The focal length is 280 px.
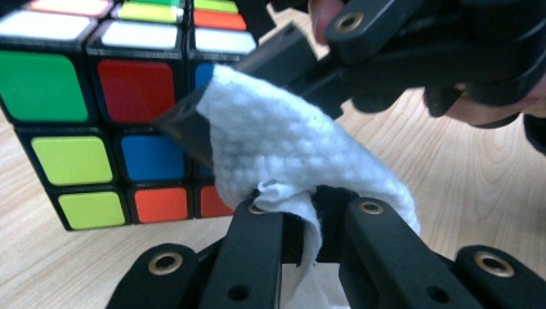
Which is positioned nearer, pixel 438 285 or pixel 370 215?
pixel 438 285

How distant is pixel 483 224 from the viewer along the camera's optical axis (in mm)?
202

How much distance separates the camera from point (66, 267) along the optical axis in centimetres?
16.4

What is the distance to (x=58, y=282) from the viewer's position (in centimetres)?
15.8

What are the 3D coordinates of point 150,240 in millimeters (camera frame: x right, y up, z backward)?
(-79, -55, -178)

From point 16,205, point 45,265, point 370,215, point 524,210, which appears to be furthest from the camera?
point 524,210

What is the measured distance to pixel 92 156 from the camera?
0.191ft

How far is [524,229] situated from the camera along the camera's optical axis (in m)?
0.201

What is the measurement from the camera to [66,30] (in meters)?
0.049

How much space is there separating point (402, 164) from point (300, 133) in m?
0.202

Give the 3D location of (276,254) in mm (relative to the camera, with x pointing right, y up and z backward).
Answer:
(1, -23, -64)

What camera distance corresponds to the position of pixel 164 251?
68mm

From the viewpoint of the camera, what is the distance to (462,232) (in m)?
0.197

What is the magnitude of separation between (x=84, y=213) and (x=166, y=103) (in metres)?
0.036

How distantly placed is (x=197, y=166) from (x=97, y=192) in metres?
0.023

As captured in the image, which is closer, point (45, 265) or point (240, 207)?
point (240, 207)

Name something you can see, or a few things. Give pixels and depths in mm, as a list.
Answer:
- white wipe (283, 142): 67 mm

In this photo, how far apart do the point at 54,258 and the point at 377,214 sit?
18.9cm
